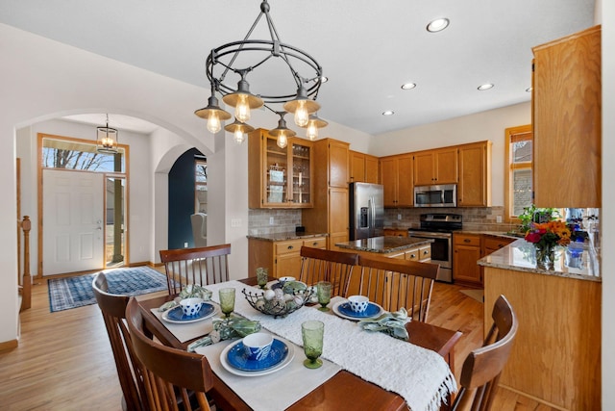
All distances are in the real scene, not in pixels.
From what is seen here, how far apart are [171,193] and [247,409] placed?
247 inches

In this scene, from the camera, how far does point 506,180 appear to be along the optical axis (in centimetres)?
444

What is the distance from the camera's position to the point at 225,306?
4.58 feet

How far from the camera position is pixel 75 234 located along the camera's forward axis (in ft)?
17.6

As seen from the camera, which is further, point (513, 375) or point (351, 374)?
point (513, 375)

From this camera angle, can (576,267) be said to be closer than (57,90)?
Yes

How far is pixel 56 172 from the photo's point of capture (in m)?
5.18

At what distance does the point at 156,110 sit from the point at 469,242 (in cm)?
464

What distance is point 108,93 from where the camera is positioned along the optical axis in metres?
2.88

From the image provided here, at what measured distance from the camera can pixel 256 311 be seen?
4.88 ft

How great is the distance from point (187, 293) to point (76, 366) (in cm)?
160

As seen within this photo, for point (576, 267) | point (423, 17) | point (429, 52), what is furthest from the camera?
point (429, 52)

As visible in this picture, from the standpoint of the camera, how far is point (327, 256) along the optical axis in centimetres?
211

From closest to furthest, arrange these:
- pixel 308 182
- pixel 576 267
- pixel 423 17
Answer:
1. pixel 576 267
2. pixel 423 17
3. pixel 308 182

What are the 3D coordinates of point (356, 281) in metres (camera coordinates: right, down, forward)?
(0.53, 0.83, 3.09)

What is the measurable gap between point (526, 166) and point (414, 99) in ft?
6.72

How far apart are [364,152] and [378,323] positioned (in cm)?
515

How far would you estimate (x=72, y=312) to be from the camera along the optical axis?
346 centimetres

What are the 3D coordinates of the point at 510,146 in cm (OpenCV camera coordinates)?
(318, -92, 442)

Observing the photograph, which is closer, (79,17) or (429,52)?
(79,17)

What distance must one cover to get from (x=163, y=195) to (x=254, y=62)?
4.22m

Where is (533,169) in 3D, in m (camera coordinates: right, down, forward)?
(1.52, -0.24, 1.90)

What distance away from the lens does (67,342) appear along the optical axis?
2715 mm
